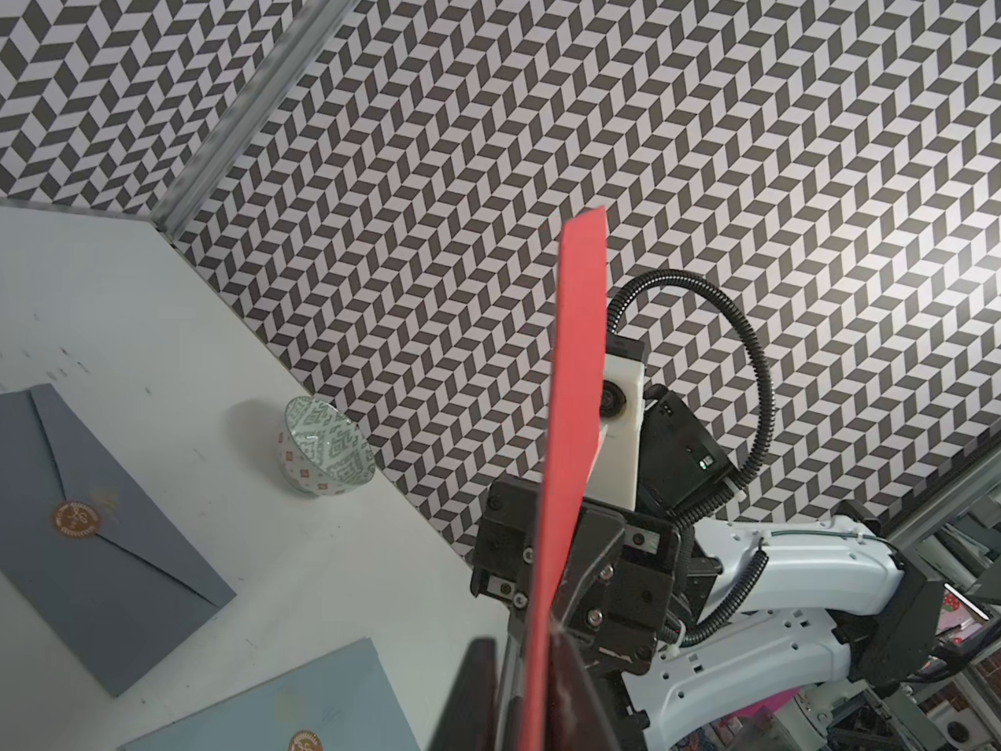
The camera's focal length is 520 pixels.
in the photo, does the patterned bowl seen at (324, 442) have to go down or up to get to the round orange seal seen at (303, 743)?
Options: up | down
down
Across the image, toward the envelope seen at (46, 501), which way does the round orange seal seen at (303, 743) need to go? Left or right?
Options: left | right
left
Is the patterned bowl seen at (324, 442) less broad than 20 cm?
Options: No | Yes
Yes
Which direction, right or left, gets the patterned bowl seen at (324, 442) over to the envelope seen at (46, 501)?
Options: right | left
left
